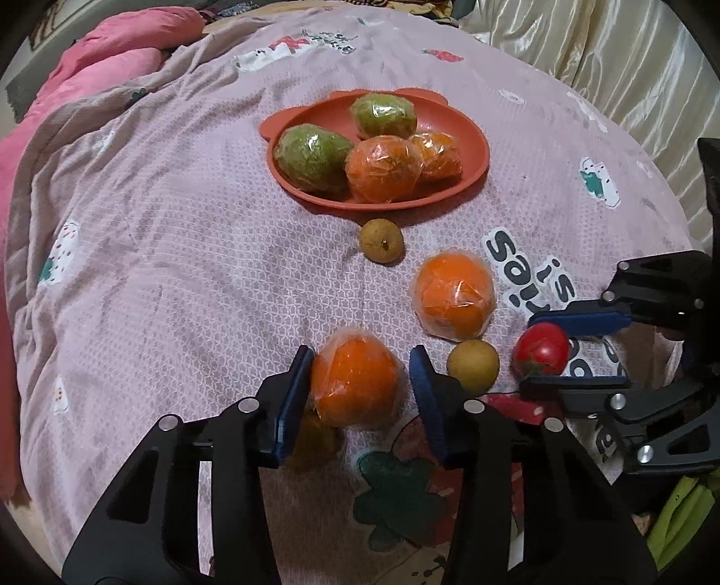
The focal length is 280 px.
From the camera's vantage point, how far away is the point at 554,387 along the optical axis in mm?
93

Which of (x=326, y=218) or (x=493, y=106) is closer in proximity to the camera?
(x=326, y=218)

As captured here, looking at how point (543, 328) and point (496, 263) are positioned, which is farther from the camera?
point (496, 263)

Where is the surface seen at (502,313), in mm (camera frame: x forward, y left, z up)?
(134, -76, -14)

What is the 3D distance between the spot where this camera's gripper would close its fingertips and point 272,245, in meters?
0.075

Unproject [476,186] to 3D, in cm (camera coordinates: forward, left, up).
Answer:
(16.6, -7.9, 6.8)

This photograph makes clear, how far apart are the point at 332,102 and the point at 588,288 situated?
0.776 ft

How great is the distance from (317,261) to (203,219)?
81mm

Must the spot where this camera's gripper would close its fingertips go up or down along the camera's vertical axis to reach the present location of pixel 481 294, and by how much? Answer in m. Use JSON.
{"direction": "up", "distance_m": 0.032}

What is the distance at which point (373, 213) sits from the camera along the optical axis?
15.3 centimetres

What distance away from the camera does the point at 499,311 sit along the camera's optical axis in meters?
0.134

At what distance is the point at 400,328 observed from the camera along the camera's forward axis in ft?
0.428

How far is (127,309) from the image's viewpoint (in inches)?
4.87

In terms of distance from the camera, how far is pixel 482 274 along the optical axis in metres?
0.115

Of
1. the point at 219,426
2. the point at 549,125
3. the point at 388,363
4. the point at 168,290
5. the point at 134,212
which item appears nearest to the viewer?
the point at 219,426

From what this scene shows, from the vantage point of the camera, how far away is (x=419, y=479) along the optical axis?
0.333 ft

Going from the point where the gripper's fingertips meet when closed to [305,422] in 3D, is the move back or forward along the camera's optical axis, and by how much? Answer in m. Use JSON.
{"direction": "back", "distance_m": 0.033}

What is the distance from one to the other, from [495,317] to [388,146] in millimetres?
107

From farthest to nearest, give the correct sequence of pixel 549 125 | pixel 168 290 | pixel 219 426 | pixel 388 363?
pixel 549 125 > pixel 168 290 > pixel 388 363 > pixel 219 426

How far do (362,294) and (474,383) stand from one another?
68mm

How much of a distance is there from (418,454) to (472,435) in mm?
53

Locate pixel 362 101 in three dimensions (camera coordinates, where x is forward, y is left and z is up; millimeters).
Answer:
(176, -2, 141)

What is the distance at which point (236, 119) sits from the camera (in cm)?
19.5

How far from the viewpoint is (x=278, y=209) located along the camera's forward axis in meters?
0.153

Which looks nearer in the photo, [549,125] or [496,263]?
[496,263]

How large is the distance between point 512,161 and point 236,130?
0.737 feet

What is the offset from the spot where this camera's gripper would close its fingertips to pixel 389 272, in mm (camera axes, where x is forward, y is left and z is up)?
(12, -15, 43)
